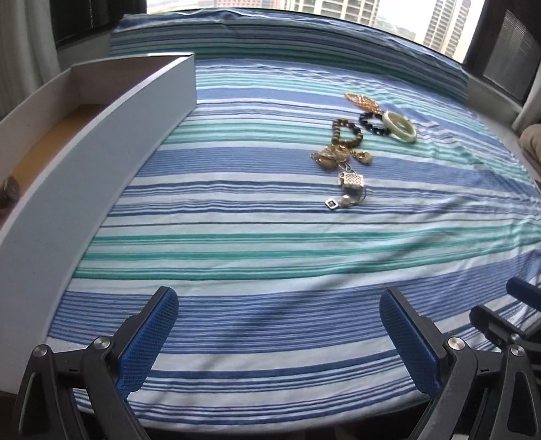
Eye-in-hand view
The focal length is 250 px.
<question>Is pixel (321, 139) less than 0.5 m away from where the picture was taken?</question>
<answer>Yes.</answer>
<question>How far does the camera sit from pixel (248, 304)? Give it in meters.</question>
<answer>0.203</answer>
<question>Pixel (122, 34) — depth? Give it in meters.</question>
<answer>0.472</answer>
<question>is pixel (347, 264) more distant from the lens than pixel (168, 399)</question>
<answer>Yes.</answer>
